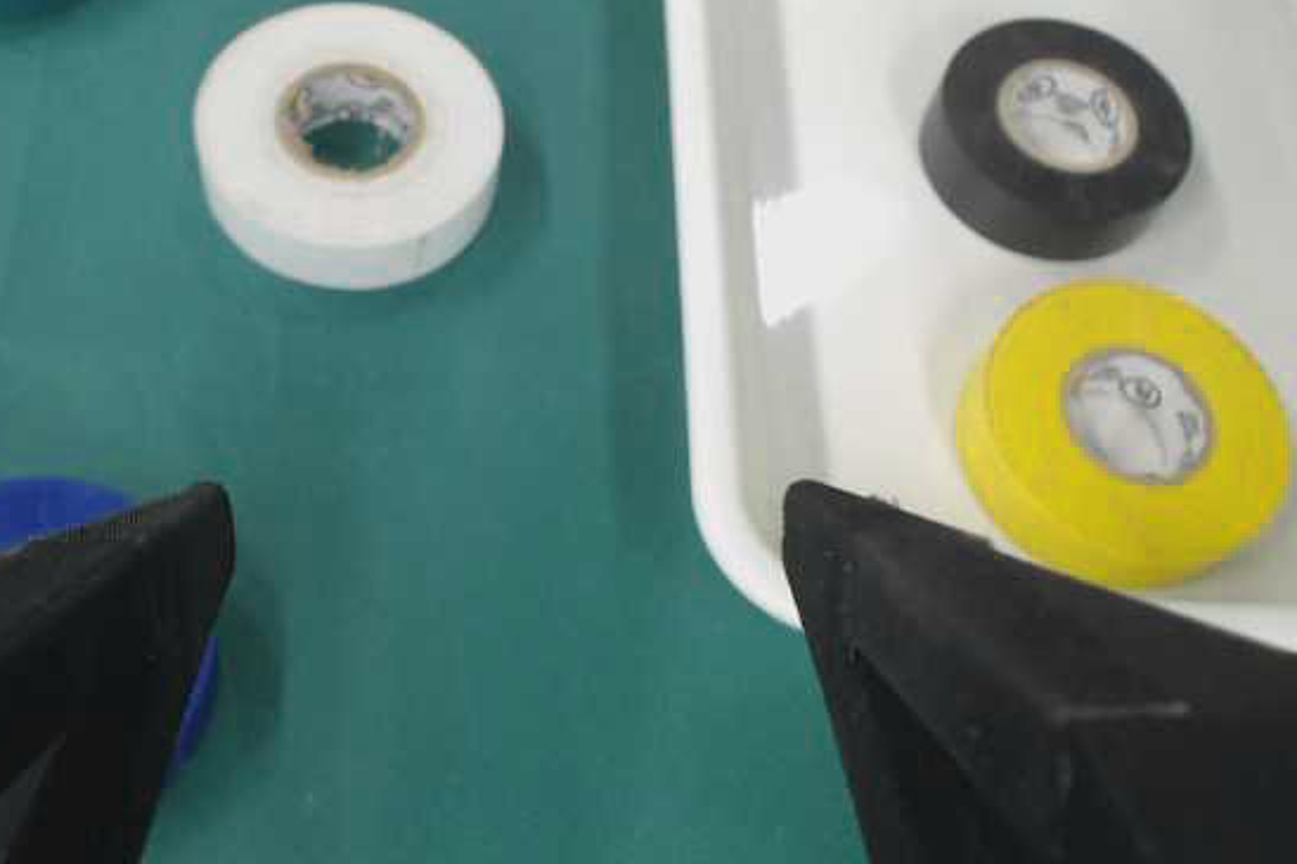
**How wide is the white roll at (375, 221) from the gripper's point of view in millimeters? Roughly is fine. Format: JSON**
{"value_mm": 74}

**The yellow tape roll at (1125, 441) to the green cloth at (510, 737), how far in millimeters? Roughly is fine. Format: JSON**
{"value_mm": 164}

